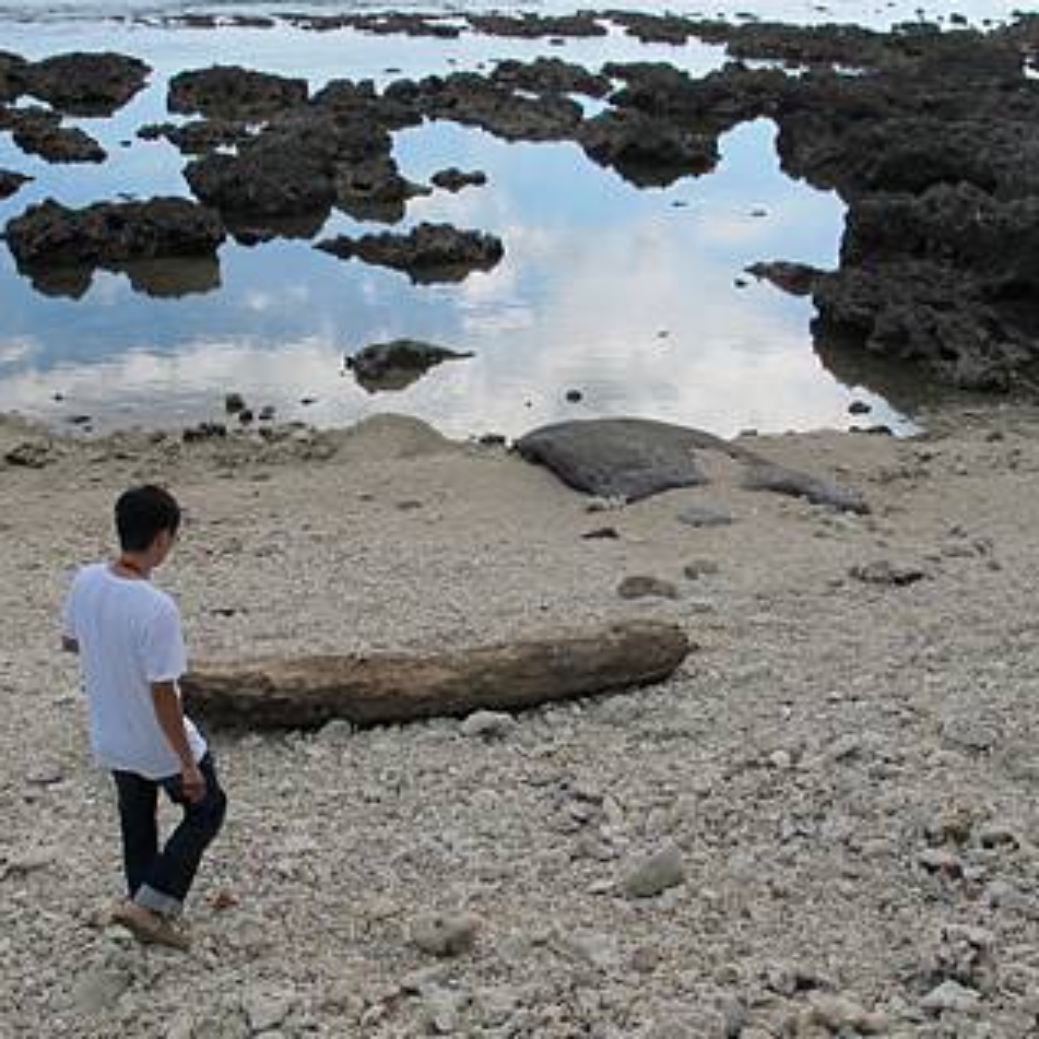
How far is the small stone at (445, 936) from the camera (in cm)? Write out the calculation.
Endpoints: (409, 932), (480, 932)
True span ≈ 28.6 cm
Span in pixels = 480 - 409 = 71 px
Focal length ≈ 1540 px
Depth = focal length × true span / span in pixels = 1540 × 28.6 / 71 = 620.3 cm
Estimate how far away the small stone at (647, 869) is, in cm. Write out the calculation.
Endpoints: (618, 892), (683, 859)
True span ≈ 31.9 cm
Span in pixels = √((683 - 618)² + (892 - 859)²) = 73 px
Depth = focal length × true span / span in pixels = 1540 × 31.9 / 73 = 673.0 cm
